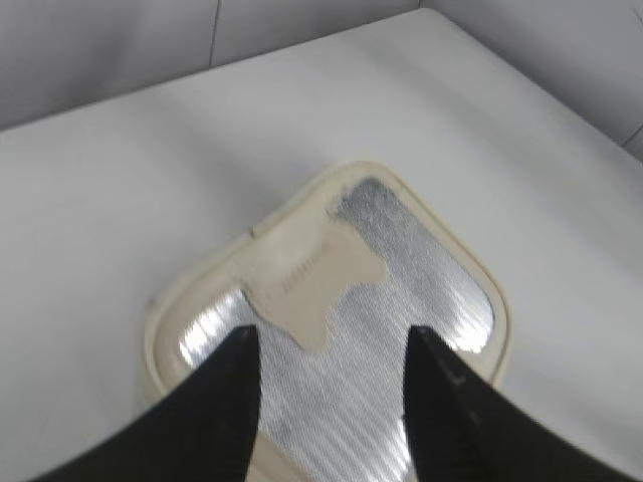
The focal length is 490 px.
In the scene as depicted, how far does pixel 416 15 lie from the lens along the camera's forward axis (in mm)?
824

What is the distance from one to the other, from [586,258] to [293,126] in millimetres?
355

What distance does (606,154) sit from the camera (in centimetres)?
71.1

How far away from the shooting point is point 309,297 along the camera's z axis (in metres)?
0.252

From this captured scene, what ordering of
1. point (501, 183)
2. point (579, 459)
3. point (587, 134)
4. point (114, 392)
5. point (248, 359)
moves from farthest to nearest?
point (587, 134) > point (501, 183) > point (114, 392) > point (248, 359) > point (579, 459)

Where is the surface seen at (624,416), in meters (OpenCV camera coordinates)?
(0.261, 0.165, 0.429)

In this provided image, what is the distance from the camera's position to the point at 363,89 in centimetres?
63.9

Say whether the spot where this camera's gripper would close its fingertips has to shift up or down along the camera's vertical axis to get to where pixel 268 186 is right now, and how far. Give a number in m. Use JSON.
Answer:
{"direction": "up", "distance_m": 0.073}

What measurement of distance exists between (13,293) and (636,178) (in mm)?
747

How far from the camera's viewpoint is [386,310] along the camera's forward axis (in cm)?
26.0

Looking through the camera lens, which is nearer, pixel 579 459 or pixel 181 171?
pixel 579 459

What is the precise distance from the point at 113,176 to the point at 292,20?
0.389 metres

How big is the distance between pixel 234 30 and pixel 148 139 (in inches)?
9.05

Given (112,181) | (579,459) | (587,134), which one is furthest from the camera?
(587,134)

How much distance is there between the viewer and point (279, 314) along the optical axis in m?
0.242

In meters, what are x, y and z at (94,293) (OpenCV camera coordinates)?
(-0.166, 0.051, 0.365)

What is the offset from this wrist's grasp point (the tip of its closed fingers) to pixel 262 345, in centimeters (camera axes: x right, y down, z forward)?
(-3.0, 2.1, 10.9)

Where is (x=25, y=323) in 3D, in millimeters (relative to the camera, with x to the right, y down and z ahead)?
(-200, 67, 337)

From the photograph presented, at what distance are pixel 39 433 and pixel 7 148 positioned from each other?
0.249 meters

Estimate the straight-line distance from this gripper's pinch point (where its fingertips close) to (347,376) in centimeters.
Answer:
11.8

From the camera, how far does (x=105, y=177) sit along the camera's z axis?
43.4cm

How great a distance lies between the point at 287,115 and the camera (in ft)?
1.840

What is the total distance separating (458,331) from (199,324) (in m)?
0.136

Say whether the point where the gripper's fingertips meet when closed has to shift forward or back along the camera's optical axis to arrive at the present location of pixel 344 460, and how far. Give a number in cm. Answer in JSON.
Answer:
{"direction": "forward", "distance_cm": 8.8}

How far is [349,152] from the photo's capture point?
0.552 m

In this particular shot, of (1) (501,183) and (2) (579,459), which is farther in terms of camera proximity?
(1) (501,183)

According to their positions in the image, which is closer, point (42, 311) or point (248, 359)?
point (248, 359)
